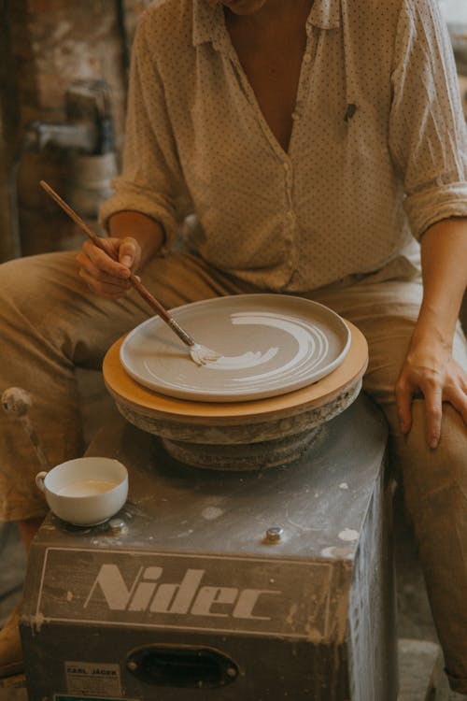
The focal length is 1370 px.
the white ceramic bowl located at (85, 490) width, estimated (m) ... 0.09
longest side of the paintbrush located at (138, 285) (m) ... 0.29
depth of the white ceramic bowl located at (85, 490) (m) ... 1.50
